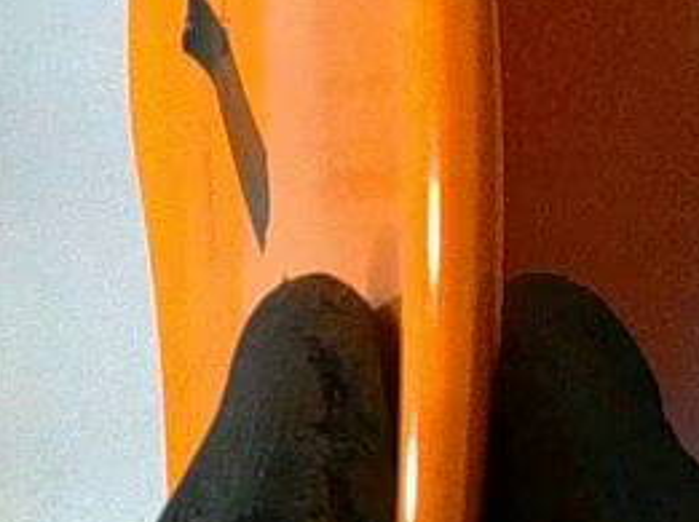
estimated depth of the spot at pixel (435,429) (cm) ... 6.5
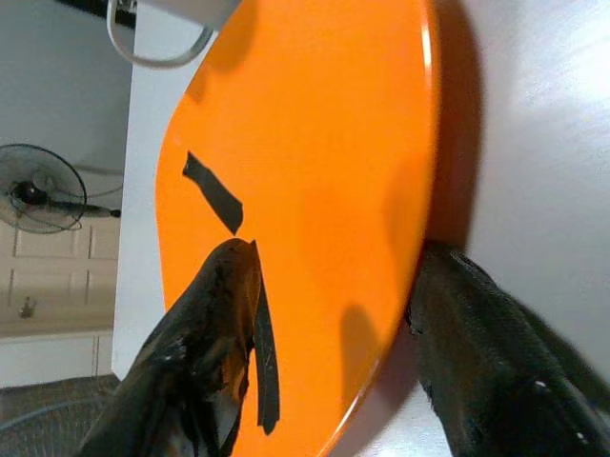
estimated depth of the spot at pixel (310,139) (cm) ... 14.1
